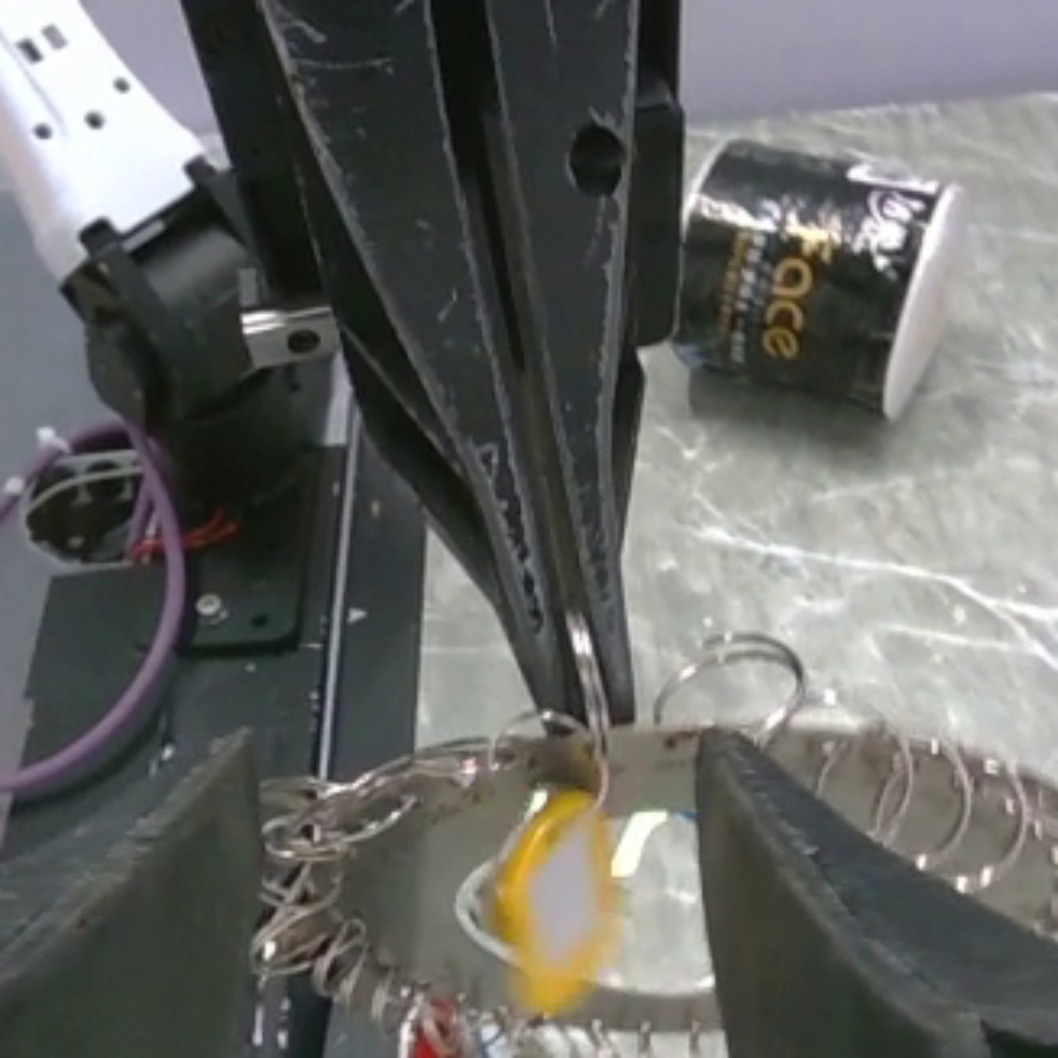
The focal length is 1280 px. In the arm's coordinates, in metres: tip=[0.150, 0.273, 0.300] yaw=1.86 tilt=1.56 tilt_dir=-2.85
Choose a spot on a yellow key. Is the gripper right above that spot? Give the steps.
Yellow key: at (554, 894)
Spot straight below the gripper: (525, 962)
Gap right in the picture ≈ 0.005 m
Gap up in the picture ≈ 0.008 m
Picture right, in the arm's axes = (cos(yaw), sin(yaw)) = (cos(1.86), sin(1.86)) = (-0.285, 0.958)
Picture up, in the arm's axes = (-sin(yaw), cos(yaw)) = (-0.958, -0.285)
Move = gap right × picture right + gap up × picture up = 0.005 × (-0.285, 0.958) + 0.008 × (-0.958, -0.285) = (-0.009, 0.003) m
Goal = tip + move = (0.150, 0.273) + (-0.009, 0.003) = (0.141, 0.276) m
Length of the move = √((-0.009)² + 0.003²) = 0.009 m
Lined up (within 0.02 m)? 0.009 < 0.02, so yes
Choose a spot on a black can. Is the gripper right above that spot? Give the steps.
Black can: at (813, 257)
Spot straight below the gripper: (525, 962)
Gap right in the picture ≈ 0.103 m
Gap up in the picture ≈ 0.350 m
Picture right, in the arm's axes = (cos(yaw), sin(yaw)) = (cos(1.86), sin(1.86)) = (-0.285, 0.958)
Picture up, in the arm's axes = (-sin(yaw), cos(yaw)) = (-0.958, -0.285)
Move = gap right × picture right + gap up × picture up = 0.103 × (-0.285, 0.958) + 0.350 × (-0.958, -0.285) = (-0.365, -0.001) m
Goal = tip + move = (0.150, 0.273) + (-0.365, -0.001) = (-0.215, 0.272) m
Length of the move = √((-0.365)² + (-0.001)²) = 0.365 m
Lined up (within 0.02 m)? 0.365 ≥ 0.02, so no
